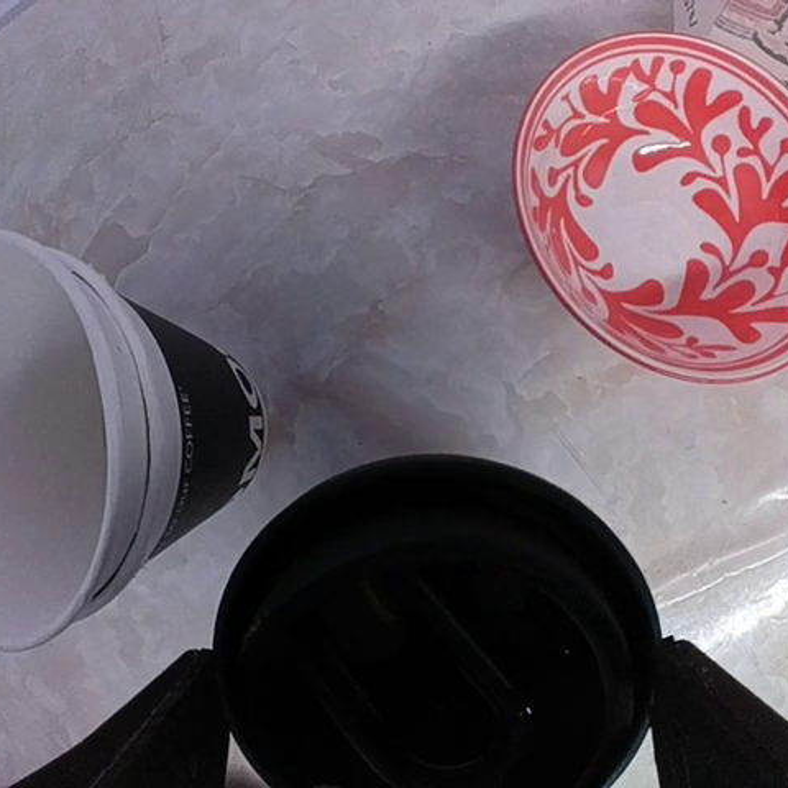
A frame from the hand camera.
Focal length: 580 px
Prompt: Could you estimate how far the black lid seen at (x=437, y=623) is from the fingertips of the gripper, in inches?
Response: 0.5 in

